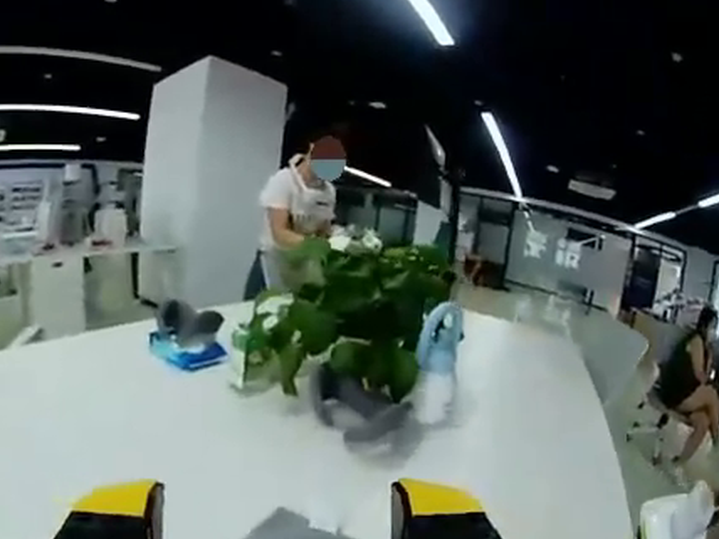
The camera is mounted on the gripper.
Prompt: Estimate how far from the lens point (207, 519) is.
Response: 28.0 cm

Prompt: Which is the more faraway one, point (118, 353) or point (435, 445)?
Response: point (118, 353)

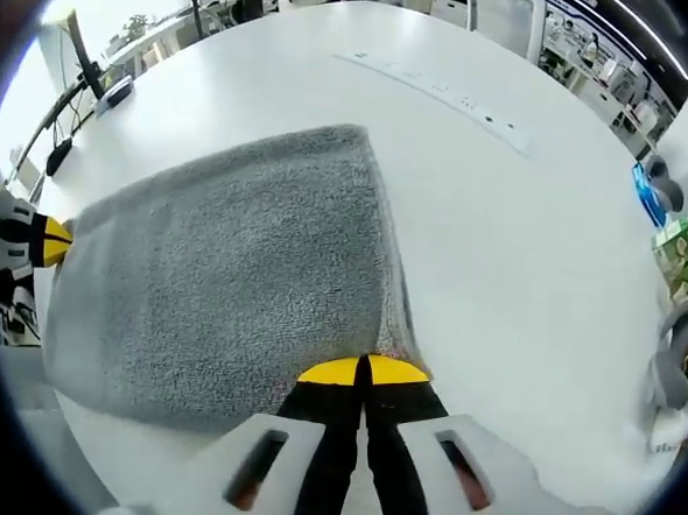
Prompt: Estimate how far from the lens point (344, 383) is.
Response: 8.4 cm

Prompt: Which is the more faraway one, point (393, 220) or the towel near (226, 290)?
Response: point (393, 220)

